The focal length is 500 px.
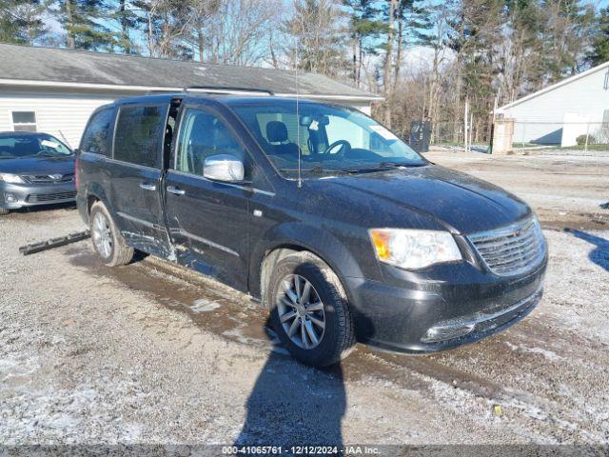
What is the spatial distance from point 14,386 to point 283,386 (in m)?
1.84

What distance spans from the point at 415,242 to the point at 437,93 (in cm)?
4368

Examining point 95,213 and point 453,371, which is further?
point 95,213

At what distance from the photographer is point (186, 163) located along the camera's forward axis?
14.7 ft

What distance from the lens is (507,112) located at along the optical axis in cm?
3894

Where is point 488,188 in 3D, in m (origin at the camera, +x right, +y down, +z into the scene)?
(1.47, -0.32, 3.96)

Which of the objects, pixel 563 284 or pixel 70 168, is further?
pixel 70 168

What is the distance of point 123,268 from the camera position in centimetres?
604

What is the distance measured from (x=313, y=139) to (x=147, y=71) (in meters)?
18.6

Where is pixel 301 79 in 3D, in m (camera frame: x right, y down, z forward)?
(-0.17, -7.72, 25.67)

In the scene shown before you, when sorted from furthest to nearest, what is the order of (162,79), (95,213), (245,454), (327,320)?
(162,79) > (95,213) > (327,320) > (245,454)

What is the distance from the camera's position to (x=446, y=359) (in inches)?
144

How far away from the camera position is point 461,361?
11.9 feet

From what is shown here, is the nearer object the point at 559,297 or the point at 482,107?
the point at 559,297

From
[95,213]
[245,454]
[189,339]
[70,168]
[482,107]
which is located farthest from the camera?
[482,107]

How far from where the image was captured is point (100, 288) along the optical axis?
534 cm

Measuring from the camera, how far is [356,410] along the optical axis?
10.0 ft

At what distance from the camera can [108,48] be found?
3584 centimetres

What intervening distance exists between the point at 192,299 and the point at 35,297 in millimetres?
1654

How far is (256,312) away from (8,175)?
6.95m

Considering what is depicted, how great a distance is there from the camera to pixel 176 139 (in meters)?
4.61

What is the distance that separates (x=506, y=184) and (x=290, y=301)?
440 inches

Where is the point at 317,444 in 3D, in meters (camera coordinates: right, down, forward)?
(0.07, 1.20, 2.76)
